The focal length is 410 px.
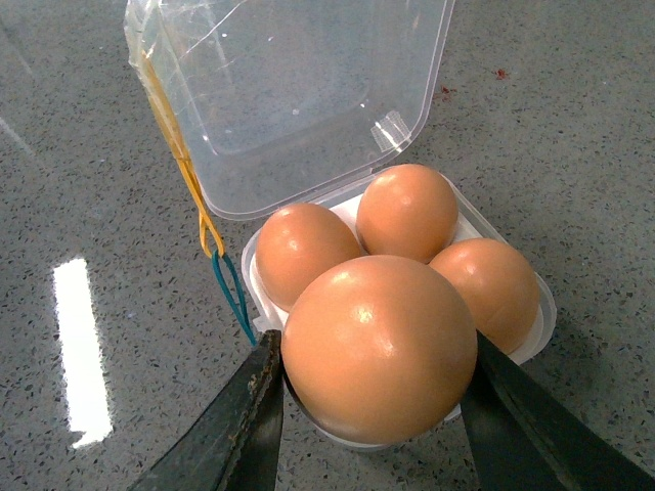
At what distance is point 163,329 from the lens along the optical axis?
0.624 feet

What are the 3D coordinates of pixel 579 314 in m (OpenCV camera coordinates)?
(0.110, 0.028, 0.177)

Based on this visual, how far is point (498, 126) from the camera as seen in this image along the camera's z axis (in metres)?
0.251

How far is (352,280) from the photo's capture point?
0.084 m

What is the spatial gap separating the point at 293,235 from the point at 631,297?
0.504 feet

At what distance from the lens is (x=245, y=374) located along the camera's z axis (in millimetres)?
79

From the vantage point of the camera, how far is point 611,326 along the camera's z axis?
0.565 ft

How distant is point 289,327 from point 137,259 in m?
0.157

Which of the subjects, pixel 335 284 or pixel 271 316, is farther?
pixel 271 316

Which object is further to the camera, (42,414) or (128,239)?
(128,239)

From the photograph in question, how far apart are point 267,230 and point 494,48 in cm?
25.4

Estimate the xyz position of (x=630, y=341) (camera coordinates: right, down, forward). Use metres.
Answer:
(0.126, 0.038, 0.168)

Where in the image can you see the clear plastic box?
(307, 93)

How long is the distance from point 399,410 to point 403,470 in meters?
0.092

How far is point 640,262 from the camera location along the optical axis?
18.8 centimetres

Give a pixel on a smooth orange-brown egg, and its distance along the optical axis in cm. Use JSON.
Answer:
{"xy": [380, 327], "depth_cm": 7.7}

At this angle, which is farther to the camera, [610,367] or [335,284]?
[610,367]

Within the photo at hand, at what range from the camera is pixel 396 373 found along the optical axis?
0.075 meters

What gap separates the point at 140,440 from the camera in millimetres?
163
